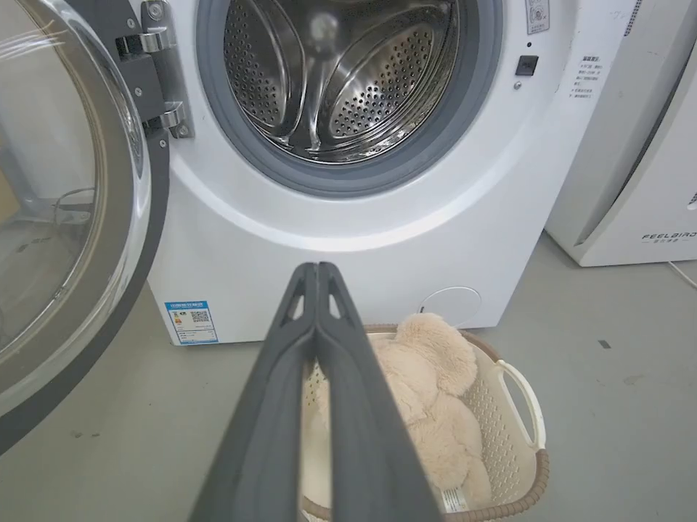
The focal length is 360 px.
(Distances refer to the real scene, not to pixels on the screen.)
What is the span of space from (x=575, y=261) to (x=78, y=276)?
0.998 meters

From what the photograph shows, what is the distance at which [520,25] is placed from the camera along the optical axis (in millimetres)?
393

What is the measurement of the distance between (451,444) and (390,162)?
0.370 metres

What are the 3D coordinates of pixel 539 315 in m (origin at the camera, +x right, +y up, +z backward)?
(0.400, -0.116, -0.776)

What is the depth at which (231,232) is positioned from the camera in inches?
19.34

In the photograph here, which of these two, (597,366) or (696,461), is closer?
(696,461)

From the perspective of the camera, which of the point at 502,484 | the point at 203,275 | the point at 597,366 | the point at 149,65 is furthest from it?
the point at 597,366

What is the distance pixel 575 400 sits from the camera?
625 mm

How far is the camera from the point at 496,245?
0.569 metres

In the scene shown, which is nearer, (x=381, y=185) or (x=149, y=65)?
(x=149, y=65)

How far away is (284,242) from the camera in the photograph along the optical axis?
1.700 feet

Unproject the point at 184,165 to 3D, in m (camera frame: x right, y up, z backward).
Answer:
(-0.211, 0.122, -0.437)

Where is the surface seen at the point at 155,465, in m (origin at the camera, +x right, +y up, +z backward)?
(-0.284, -0.303, -0.503)

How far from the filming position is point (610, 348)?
71.5 centimetres

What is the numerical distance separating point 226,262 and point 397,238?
0.258m

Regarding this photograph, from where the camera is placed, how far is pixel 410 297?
0.617 meters

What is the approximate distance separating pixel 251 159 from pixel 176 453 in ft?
1.472

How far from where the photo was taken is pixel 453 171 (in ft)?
1.632

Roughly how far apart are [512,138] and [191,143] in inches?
16.35

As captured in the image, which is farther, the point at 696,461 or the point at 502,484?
the point at 696,461

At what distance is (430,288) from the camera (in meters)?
0.609

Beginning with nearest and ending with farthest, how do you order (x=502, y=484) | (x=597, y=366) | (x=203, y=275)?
1. (x=502, y=484)
2. (x=203, y=275)
3. (x=597, y=366)

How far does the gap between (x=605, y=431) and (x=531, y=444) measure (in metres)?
0.276
